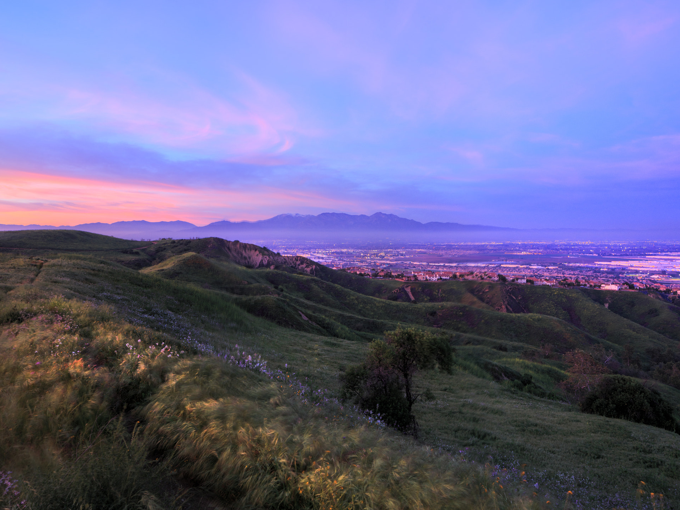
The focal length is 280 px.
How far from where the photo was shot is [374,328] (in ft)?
162

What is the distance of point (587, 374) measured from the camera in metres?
29.7

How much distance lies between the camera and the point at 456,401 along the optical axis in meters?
18.8

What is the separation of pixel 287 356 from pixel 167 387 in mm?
12668

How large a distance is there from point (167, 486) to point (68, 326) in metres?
6.87

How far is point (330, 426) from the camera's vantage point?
6.02 metres

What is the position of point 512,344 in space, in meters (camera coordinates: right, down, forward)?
(31.48, 16.63, 51.12)

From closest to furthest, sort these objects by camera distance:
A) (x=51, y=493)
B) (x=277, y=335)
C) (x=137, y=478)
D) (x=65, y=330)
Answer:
(x=51, y=493) < (x=137, y=478) < (x=65, y=330) < (x=277, y=335)

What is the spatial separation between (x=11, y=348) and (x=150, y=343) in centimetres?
305

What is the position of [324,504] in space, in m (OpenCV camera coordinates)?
(-0.19, 3.09, 3.44)

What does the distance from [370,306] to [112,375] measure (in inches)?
2609

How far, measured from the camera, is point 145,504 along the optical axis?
295 cm

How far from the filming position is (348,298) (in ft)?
237

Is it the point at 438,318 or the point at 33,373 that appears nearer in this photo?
the point at 33,373

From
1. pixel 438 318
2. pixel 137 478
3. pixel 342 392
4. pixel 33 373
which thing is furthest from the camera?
pixel 438 318

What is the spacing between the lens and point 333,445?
4684 millimetres

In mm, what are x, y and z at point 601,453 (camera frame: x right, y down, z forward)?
(11221, 8577, 11958)

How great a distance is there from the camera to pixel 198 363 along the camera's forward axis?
730 cm

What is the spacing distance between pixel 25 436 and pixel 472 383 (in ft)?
91.3

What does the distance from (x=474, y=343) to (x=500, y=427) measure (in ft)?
127

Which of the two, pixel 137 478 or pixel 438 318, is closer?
pixel 137 478

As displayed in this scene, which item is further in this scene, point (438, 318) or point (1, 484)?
point (438, 318)

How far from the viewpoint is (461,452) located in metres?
9.12
